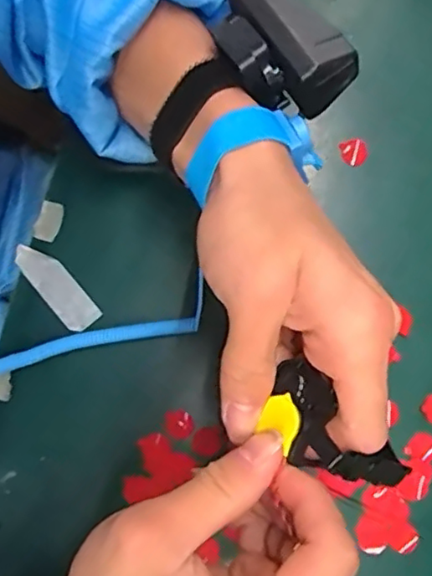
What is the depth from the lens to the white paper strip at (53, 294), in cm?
34.9
